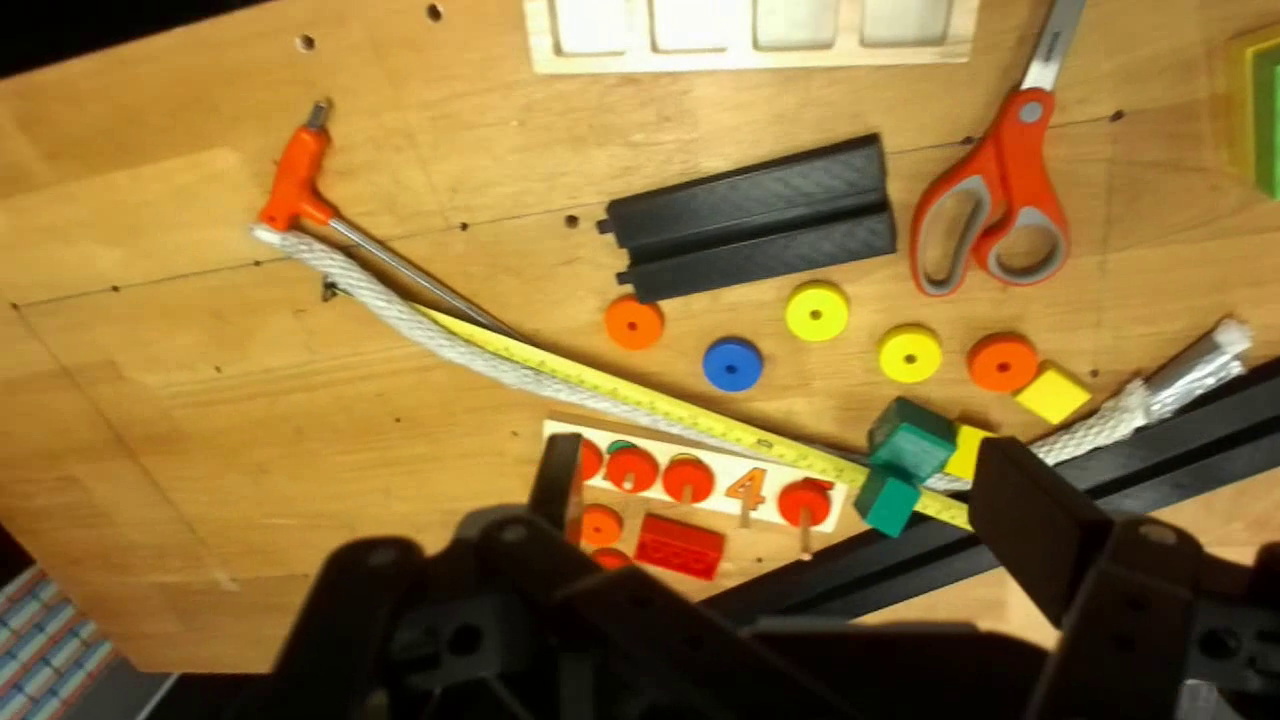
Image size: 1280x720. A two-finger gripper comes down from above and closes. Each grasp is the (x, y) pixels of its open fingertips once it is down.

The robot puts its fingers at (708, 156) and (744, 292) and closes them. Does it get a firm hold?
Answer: Yes

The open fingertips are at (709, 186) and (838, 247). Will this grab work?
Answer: No

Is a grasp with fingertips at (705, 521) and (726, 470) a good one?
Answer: No

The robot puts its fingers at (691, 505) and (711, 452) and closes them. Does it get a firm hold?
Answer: Yes

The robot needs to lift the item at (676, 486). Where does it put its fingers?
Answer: [[602, 448], [720, 491]]

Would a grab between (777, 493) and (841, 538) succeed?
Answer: Yes

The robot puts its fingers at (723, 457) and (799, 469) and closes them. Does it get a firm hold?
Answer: No

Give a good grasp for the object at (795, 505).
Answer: [[768, 506], [842, 518]]

